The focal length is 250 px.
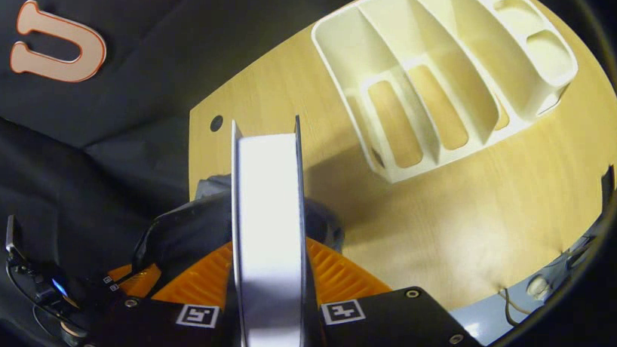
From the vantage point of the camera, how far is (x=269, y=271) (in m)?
0.110

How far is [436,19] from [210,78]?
643mm

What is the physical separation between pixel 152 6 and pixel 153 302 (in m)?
0.589

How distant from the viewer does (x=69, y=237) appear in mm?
559

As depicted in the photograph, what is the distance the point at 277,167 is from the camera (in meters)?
0.119

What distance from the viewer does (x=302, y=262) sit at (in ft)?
0.367

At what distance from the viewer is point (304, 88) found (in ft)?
1.746

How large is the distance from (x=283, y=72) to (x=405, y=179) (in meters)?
0.430

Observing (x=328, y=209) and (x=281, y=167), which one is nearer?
(x=281, y=167)

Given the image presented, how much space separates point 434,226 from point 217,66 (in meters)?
0.693

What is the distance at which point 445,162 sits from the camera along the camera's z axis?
0.344 metres

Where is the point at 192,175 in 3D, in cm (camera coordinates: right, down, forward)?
(-35.5, 1.4, 69.2)

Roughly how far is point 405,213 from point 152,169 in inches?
40.02

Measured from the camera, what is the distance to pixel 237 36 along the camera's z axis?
0.512m

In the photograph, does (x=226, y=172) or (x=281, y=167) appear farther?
(x=226, y=172)

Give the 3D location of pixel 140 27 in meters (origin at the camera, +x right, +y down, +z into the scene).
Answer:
(-0.372, -0.375, 0.358)

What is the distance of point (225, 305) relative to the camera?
3.16 inches

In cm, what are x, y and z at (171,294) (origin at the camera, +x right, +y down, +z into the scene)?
(-5.3, 6.2, 7.9)

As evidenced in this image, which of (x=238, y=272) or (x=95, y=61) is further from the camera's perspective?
(x=95, y=61)

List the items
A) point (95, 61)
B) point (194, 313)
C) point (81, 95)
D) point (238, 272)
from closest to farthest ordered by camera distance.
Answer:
point (194, 313) < point (238, 272) < point (95, 61) < point (81, 95)

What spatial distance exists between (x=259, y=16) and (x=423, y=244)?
644mm

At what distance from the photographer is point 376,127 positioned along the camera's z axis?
16.43 inches

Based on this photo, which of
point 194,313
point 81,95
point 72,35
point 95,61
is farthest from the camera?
point 81,95
